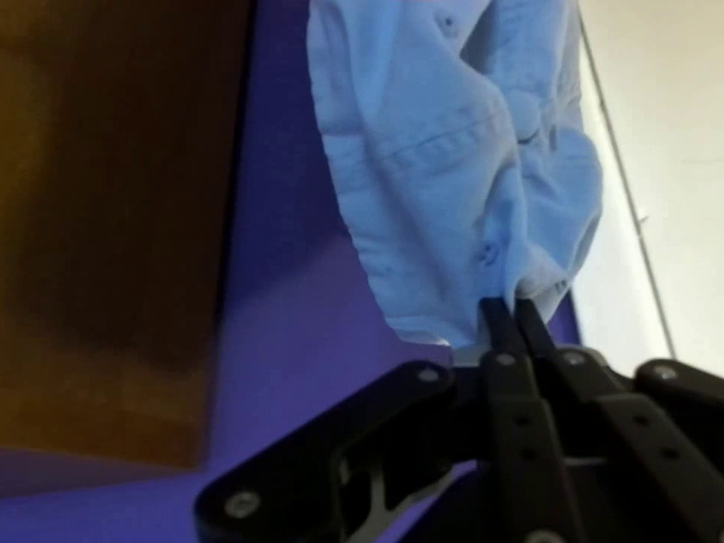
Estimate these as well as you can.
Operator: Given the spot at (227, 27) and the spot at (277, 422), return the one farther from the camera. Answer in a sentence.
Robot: The spot at (227, 27) is the more distant one.
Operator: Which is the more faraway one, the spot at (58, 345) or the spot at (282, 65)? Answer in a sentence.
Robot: The spot at (282, 65) is farther.
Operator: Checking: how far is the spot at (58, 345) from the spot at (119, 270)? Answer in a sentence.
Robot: My estimate is 0.082 metres.
